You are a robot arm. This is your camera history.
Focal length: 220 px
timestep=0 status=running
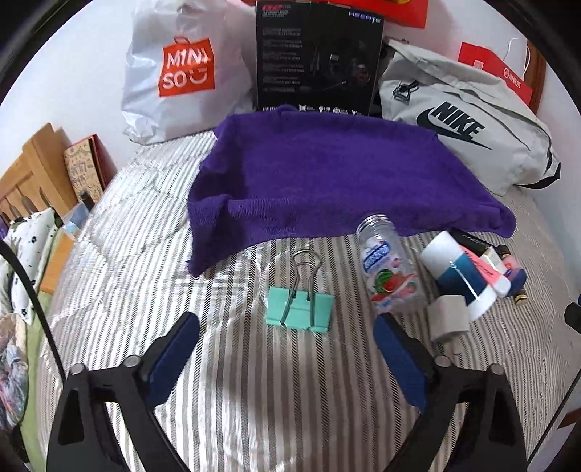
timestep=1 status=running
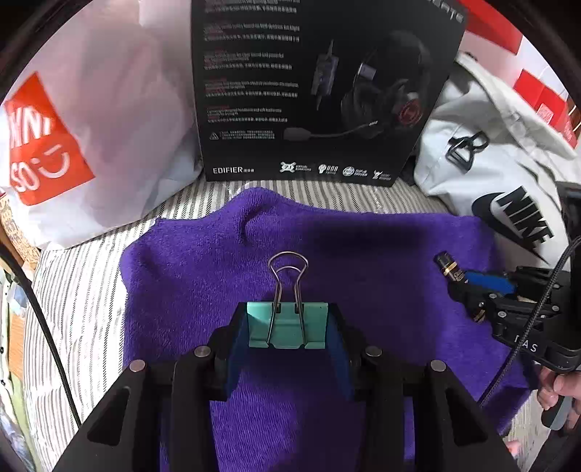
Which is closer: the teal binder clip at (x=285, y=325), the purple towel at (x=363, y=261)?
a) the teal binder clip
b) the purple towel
a
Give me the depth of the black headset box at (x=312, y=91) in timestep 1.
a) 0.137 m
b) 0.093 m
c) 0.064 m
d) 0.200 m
a
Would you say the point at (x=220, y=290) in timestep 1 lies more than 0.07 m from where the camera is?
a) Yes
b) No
a
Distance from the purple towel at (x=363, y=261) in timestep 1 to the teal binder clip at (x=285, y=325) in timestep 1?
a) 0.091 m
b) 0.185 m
a
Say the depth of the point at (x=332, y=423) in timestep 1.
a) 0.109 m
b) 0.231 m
a
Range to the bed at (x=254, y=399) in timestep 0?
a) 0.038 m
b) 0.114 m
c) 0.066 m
b
